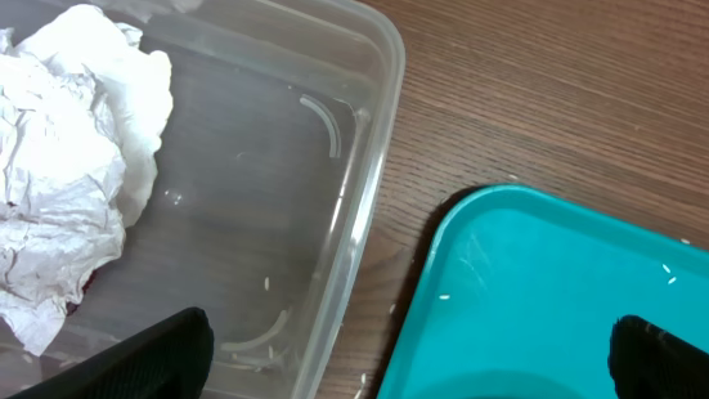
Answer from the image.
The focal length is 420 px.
What's the along-axis gap between the gripper tips and the teal tray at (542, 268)?
14.1 centimetres
In the camera's picture, would you move the gripper up or down to point at the white tissue at (84, 86)?
up
Give me the depth of the white tissue at (84, 86).
18.4 centimetres
Is the white tissue at (84, 86) left or right of the robot hand?
left
Sideways, where's the teal tray compared to the fingertips?
8.1 centimetres right
